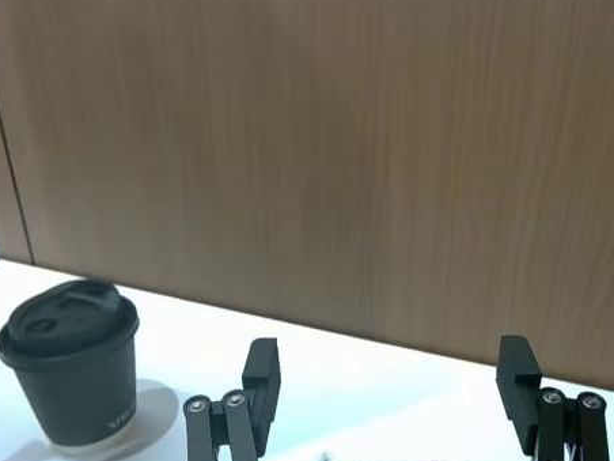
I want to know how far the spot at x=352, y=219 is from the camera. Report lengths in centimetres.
Roughly 49.3 cm
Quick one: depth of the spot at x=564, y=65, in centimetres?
Roughly 37.0 cm
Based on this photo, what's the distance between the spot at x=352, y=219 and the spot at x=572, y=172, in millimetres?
Roughly 193 mm
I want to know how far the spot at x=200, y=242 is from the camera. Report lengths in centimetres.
Roughly 58.1 cm
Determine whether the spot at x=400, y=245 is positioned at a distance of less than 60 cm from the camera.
Yes
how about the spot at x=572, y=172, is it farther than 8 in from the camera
Yes
